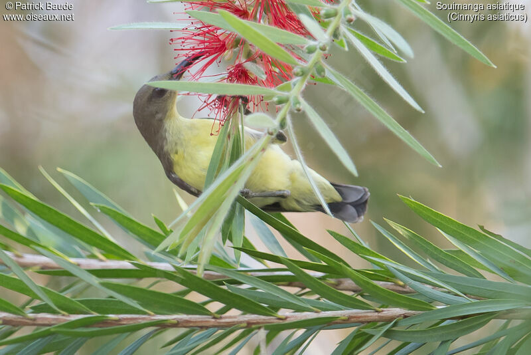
Q: The narrow green leaf seen at x=212, y=87 — depth in cm?
A: Depth: 24 cm.
